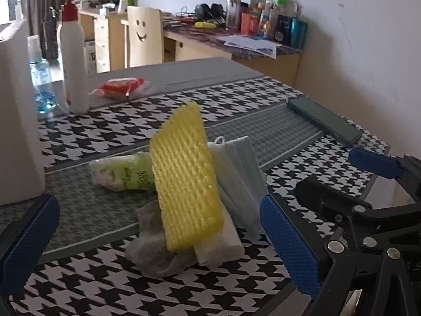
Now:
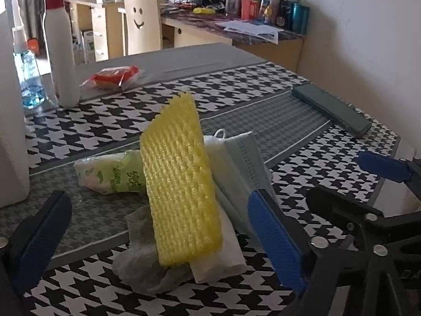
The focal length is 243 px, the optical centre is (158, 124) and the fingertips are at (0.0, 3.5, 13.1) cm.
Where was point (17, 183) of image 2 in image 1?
[36, 180]
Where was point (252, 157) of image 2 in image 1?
[249, 160]
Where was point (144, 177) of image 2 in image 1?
[153, 176]
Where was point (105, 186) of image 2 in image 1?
[117, 184]
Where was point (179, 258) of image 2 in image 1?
[186, 239]
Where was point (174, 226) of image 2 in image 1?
[182, 212]
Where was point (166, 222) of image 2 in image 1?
[174, 210]
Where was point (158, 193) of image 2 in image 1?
[166, 187]
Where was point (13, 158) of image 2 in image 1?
[34, 157]
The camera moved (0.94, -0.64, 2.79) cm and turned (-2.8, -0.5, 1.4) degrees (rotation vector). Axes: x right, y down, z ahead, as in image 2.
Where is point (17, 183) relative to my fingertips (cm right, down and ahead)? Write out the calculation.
Match in image 1: (36, 180)
Lens distortion: too large to triangulate
Estimated depth ≈ 17.9 cm
Right of the camera ≈ -12.2 cm
Down from the camera ≈ 5.1 cm
Offset = (right, down, depth) − fingertips = (-12.2, 5.1, 17.9) − (0.0, 3.5, 13.1) = (-12.2, 1.6, 4.8) cm
Between the fingers? no
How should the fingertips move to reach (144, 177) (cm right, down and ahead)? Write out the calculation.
Match in image 1: (153, 176)
Lens distortion: small
With the camera's turn undone = (153, 176) rotated by (2.8, 0.5, -1.4) degrees = (156, 164)
Disparity in y = 164 − 177 = -13 px
Pixels from centre = 164 − 124 = 40 px
Depth = (focal length × move down − pixels from centre × move ahead) ÷ disparity = (243 × (-0.64) − 40 × 2.79) ÷ (-13) = (-155.52 − 111.6) ÷ (-13) = -267.12 ÷ (-13) = 20.5 cm
Right of the camera = (x − centre x) × depth ÷ focal length = (144 − 158) × 20.5 ÷ 243 = -1.2 cm
Down from the camera = (y − centre y) × depth ÷ focal length = (177 − 124) × 20.5 ÷ 243 = 4.5 cm
Offset = (right, down, depth) − fingertips = (-1.2, 4.5, 20.5) − (0.0, 3.5, 13.1) = (-1.2, 1.0, 7.4) cm
Between the fingers? no
